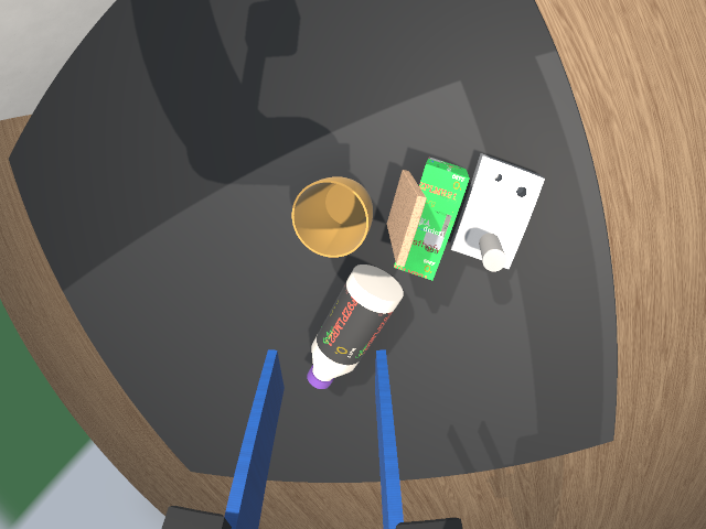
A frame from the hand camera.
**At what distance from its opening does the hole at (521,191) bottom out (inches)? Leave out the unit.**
0.6

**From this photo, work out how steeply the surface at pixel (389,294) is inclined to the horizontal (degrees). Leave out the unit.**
90

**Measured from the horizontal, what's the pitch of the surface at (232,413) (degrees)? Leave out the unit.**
0

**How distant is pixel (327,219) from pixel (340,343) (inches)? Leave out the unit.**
4.8

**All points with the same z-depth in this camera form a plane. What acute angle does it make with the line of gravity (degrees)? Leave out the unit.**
62

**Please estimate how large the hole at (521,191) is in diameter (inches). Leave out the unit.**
0.4

